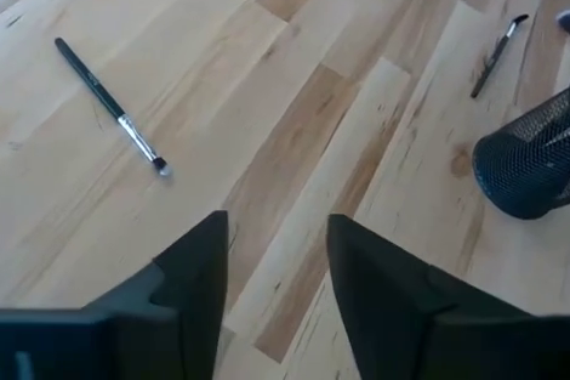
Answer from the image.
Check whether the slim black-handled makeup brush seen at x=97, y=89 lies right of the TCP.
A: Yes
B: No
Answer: B
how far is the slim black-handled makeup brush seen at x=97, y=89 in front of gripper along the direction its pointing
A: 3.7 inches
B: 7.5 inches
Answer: B
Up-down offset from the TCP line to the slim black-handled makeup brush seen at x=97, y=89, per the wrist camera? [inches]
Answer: Up: 0.4 inches.
